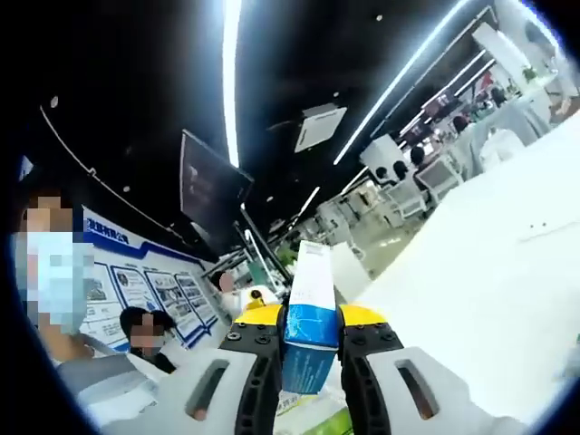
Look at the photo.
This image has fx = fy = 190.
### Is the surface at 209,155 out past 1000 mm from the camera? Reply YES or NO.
NO.

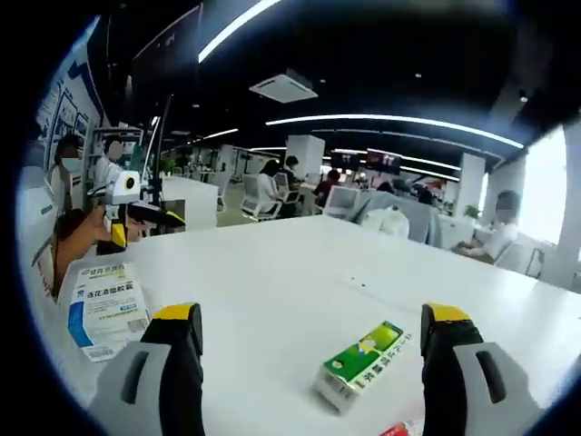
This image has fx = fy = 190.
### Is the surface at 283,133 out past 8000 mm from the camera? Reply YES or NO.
NO.

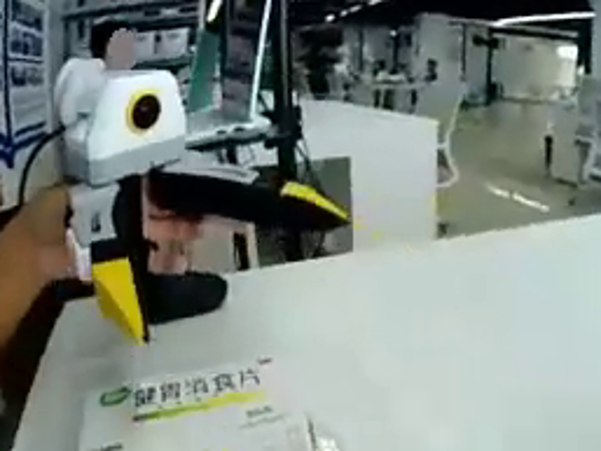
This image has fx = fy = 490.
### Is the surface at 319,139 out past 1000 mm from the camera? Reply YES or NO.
YES.

